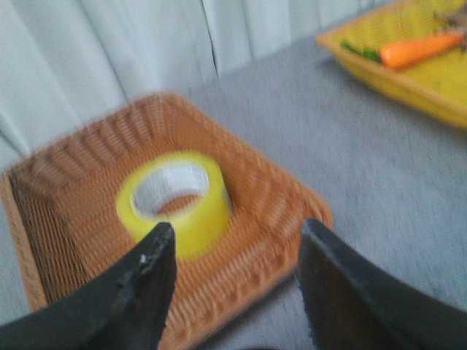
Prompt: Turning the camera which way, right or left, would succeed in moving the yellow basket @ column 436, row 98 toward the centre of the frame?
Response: right

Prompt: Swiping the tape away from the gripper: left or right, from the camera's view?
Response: left

